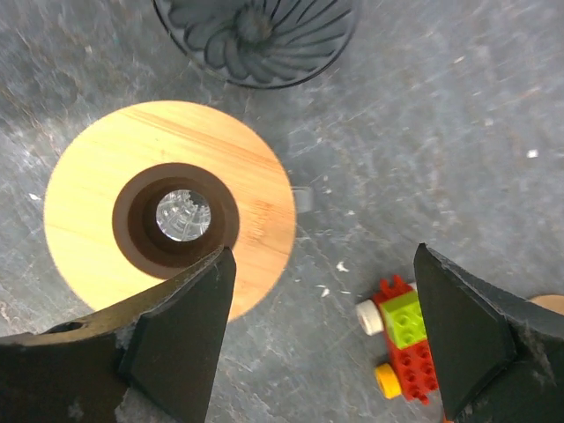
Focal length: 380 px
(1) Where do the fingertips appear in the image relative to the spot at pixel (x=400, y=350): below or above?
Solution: Above.
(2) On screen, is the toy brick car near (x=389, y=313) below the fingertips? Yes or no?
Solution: Yes.
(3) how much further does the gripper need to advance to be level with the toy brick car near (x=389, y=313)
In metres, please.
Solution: 0.041
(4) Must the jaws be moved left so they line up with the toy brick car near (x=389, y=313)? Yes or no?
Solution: No.
